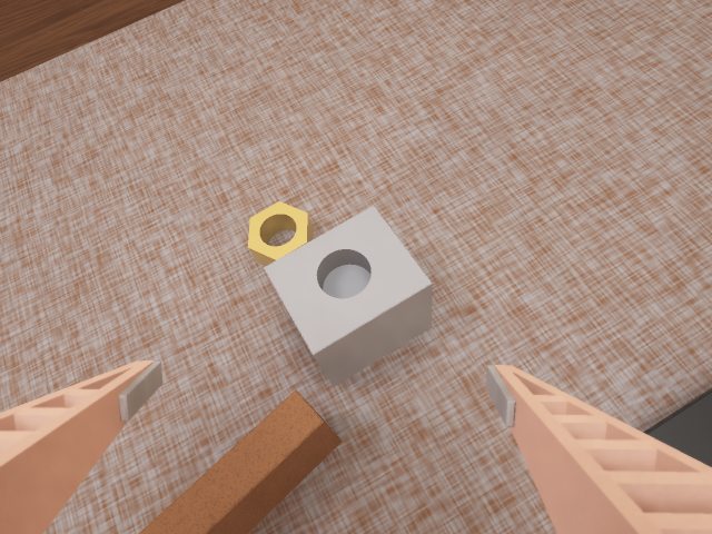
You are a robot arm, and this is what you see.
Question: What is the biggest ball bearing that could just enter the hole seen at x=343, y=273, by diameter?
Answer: approximately 1.1 in

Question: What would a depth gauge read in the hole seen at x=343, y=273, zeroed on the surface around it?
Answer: approximately 0.7 in

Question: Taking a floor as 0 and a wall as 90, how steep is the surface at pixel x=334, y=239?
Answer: approximately 0°

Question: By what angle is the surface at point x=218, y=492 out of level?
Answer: approximately 0°

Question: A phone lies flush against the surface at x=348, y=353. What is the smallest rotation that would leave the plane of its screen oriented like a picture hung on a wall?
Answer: approximately 0°

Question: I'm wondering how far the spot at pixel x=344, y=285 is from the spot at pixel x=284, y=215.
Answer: approximately 3.3 in

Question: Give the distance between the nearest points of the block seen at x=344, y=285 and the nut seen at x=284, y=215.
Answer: approximately 1.0 in

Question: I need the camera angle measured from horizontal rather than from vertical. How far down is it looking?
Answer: approximately 62°

